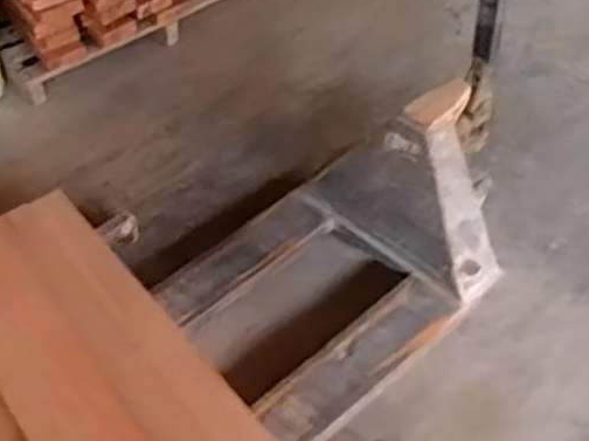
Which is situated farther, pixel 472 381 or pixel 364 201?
pixel 364 201

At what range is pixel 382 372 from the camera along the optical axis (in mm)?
1563

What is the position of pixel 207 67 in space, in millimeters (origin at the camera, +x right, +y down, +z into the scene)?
(-287, -493, 2389)

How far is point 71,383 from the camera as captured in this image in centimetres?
142.7

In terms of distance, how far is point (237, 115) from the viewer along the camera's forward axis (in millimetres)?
2287

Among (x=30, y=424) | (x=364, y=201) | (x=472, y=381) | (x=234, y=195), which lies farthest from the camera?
(x=234, y=195)

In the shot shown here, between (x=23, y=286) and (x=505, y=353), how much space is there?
1055 mm

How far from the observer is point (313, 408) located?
1488 millimetres

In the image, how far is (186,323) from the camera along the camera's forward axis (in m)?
1.633

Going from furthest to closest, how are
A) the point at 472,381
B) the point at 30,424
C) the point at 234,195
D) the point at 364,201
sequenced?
the point at 234,195 > the point at 364,201 > the point at 472,381 > the point at 30,424

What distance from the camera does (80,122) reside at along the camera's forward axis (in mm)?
2214

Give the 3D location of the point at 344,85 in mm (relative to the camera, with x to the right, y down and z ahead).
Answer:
(134, -390, 2217)

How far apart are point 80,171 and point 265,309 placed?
783 millimetres

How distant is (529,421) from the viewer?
156.4 centimetres

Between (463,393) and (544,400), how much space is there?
0.551 feet

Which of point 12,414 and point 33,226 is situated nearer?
point 12,414

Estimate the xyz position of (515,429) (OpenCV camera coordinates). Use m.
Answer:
(0.432, 0.419, 1.547)

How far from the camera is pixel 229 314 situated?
1698 millimetres

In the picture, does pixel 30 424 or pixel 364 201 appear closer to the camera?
pixel 30 424

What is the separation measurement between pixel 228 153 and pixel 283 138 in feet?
0.547

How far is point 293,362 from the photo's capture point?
1630 millimetres

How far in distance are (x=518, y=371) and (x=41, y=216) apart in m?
1.086

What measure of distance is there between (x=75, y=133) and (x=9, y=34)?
51.9 centimetres
